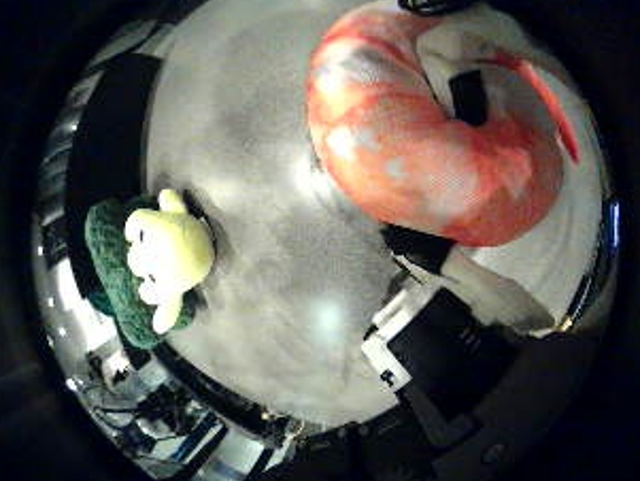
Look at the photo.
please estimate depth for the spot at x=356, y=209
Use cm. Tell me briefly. Roughly 7.7 cm.
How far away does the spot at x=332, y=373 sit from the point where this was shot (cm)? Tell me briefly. Estimated at 11.5 cm.
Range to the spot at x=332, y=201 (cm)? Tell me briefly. 7.9 cm.
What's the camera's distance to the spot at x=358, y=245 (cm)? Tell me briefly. Roughly 8.2 cm from the viewpoint.
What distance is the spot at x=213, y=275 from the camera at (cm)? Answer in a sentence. The camera is 12.1 cm from the spot at x=213, y=275.
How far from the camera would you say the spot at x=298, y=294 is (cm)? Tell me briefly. Approximately 10.0 cm.
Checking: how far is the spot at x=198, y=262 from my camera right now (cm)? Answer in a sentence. I'd say 8.7 cm.
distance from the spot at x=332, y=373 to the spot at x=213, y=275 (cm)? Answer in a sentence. It's about 13.3 cm.
